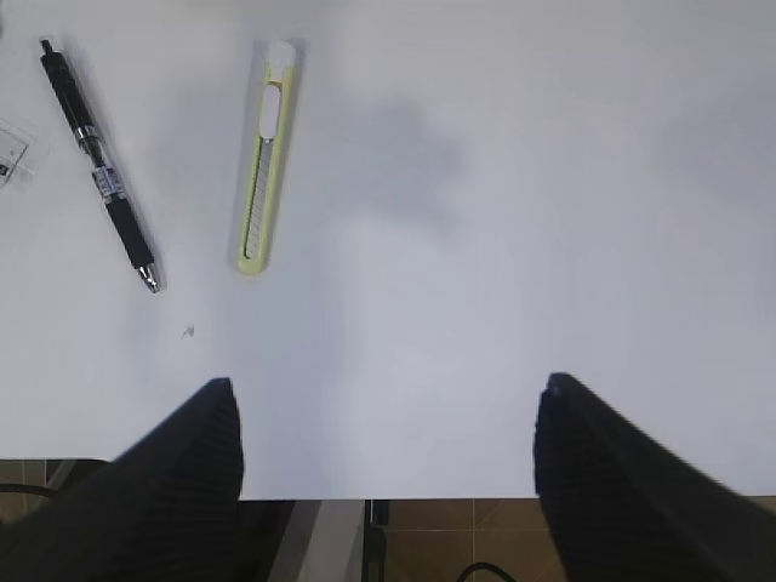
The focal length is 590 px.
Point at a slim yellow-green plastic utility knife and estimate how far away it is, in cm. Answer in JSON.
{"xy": [264, 169], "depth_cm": 32.5}
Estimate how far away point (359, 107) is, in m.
0.33
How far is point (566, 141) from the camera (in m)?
0.33
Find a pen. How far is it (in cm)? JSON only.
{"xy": [106, 178], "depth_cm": 32.1}
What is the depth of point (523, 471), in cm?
33.9
